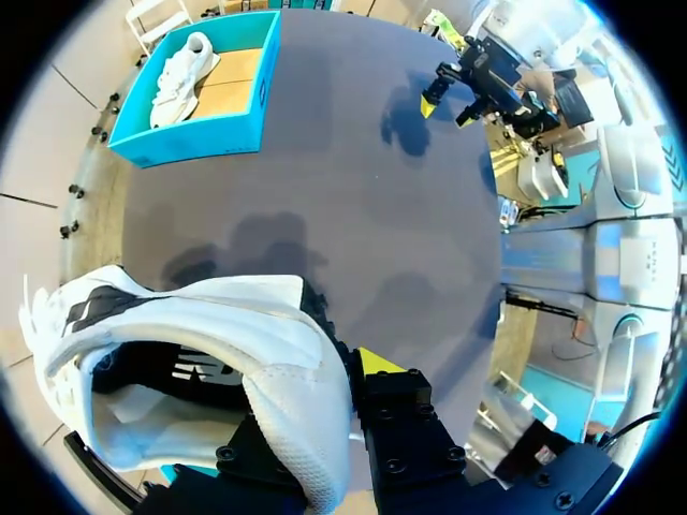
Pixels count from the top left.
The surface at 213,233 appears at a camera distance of 15 in.
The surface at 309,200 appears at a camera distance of 17 in.
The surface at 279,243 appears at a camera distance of 16 in.
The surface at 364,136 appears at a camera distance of 18 in.
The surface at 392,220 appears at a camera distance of 18 in.
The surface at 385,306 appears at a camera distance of 18 in.
